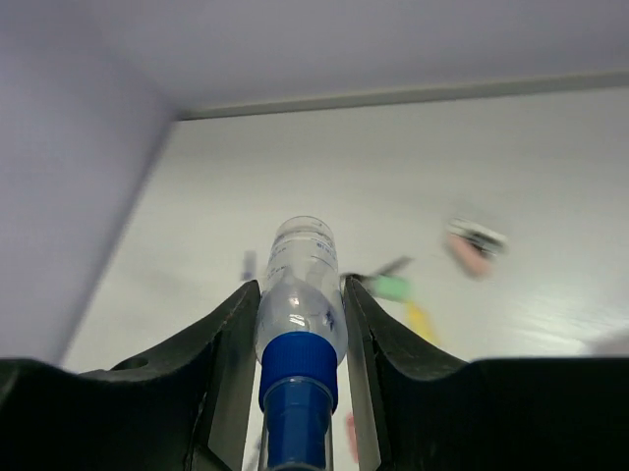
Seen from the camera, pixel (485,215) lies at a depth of 465 mm.
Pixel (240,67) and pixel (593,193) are 592 mm apart.
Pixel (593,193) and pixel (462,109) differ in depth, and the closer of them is pixel (593,193).
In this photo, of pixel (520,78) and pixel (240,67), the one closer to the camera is pixel (520,78).
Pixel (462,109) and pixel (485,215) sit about 168 mm from each other.
